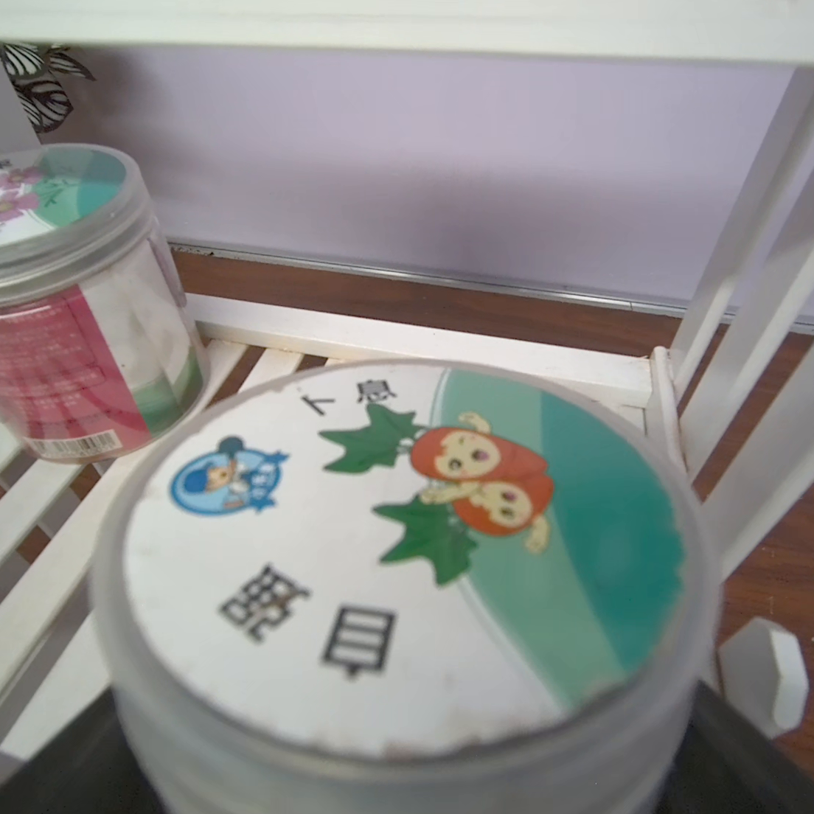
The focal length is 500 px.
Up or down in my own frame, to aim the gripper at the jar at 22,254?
It's up in the gripper's frame.
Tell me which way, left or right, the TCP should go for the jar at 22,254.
The answer is left.
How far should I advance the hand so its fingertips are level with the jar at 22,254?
About 0.090 metres.
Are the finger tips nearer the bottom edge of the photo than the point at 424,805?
No.
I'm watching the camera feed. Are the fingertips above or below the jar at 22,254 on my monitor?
In the picture, the fingertips are below the jar at 22,254.
